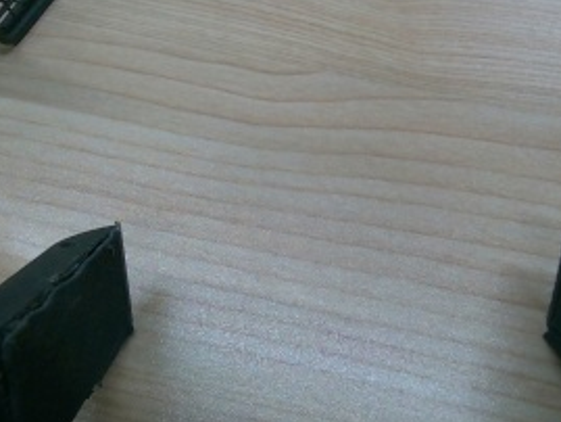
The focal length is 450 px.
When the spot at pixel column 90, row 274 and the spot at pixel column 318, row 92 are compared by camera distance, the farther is the spot at pixel column 318, row 92.
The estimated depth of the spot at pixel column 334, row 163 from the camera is 11.6 cm.
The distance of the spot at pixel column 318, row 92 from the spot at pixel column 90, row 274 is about 7.9 cm.
